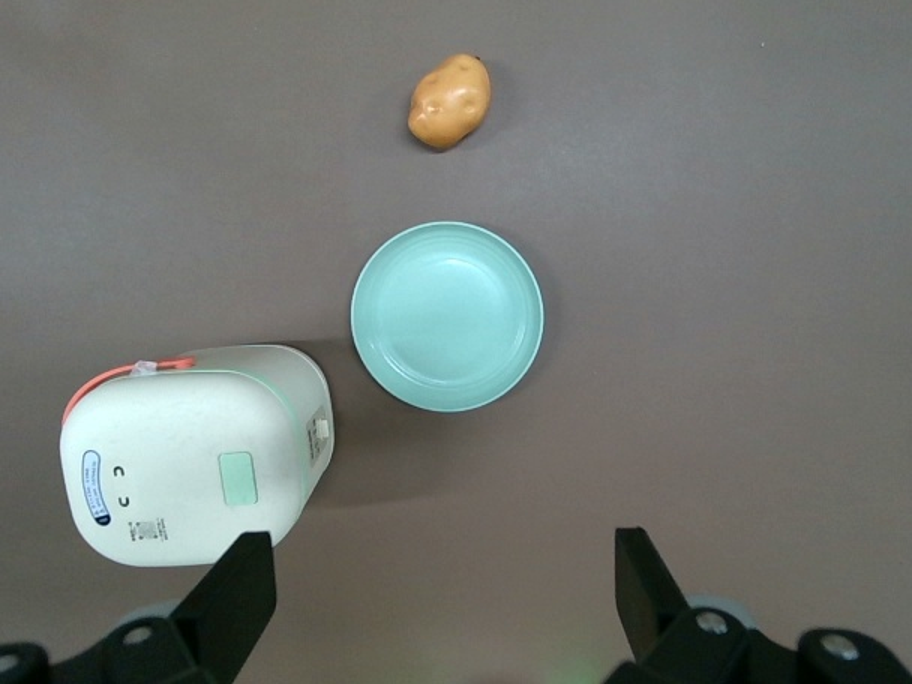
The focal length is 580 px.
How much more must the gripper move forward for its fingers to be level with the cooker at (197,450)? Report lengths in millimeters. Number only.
288

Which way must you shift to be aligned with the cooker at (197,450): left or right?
left

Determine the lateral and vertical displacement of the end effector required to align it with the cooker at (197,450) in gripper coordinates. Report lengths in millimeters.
220 to the left, 83 down

